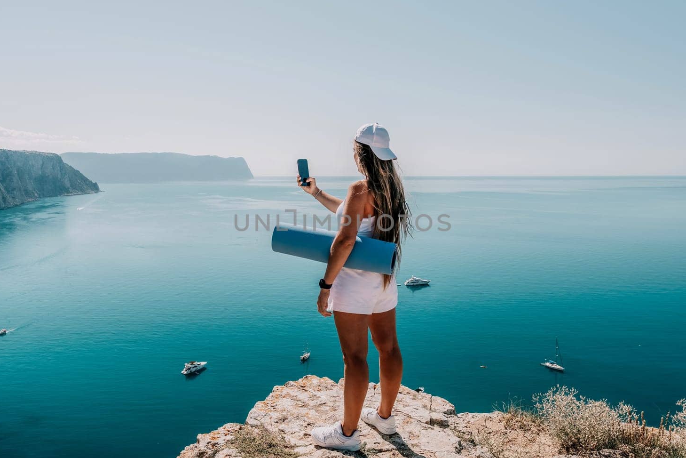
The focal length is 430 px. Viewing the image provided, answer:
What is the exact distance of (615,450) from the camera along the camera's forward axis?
3750 mm

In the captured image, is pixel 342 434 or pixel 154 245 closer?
pixel 342 434

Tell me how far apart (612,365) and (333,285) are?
92.1 feet

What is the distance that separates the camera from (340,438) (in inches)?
110

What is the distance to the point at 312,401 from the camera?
157 inches

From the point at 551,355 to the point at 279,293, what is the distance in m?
20.1

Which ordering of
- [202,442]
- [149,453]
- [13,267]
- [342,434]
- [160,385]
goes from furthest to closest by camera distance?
[13,267], [160,385], [149,453], [202,442], [342,434]

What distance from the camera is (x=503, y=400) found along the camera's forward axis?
2214 cm

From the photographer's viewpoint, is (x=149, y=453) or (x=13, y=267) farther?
(x=13, y=267)

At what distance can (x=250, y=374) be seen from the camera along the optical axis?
963 inches

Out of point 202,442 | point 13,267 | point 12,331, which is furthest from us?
point 13,267

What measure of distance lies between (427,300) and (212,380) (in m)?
17.5

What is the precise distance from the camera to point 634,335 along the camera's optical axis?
27.5 metres

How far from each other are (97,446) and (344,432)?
21.2 m

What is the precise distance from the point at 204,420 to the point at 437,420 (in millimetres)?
20181

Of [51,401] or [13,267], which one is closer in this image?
[51,401]

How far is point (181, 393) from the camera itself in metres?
23.3

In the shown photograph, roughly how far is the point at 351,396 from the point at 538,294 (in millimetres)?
34527

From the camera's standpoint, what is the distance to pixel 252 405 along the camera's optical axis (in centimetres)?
2196

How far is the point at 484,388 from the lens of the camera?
23.0 m

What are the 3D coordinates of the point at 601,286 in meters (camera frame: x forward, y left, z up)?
(35.08, -21.06, -4.70)

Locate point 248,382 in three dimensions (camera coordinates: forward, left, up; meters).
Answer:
(23.87, 5.23, -8.51)

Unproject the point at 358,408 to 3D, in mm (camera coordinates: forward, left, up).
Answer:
(2660, -93, -1105)
